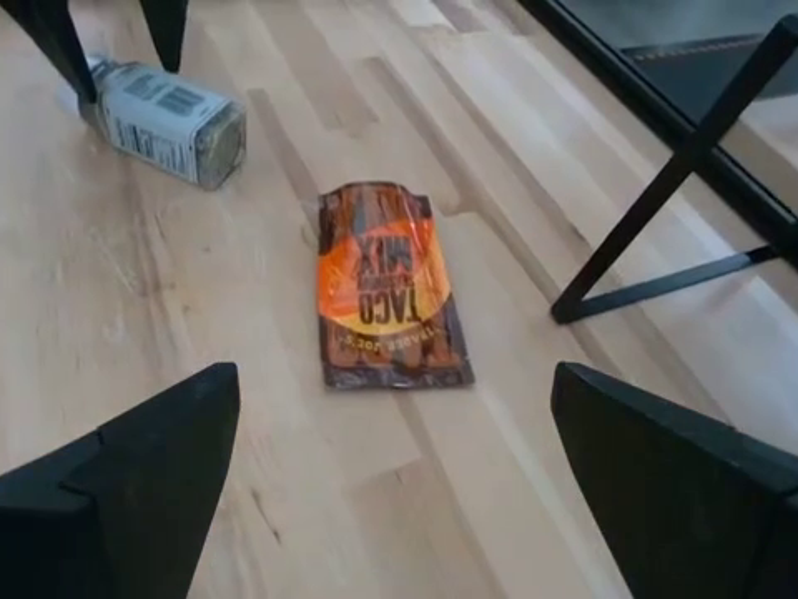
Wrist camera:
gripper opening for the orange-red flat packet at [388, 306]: 76 mm
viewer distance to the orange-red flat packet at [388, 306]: 299 mm
